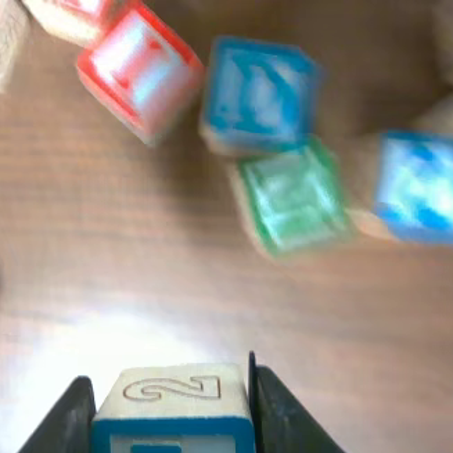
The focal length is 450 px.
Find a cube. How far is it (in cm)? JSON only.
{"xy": [256, 118], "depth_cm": 14.7}
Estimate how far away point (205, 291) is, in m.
0.186
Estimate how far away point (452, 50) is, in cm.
16.6
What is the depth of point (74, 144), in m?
0.181
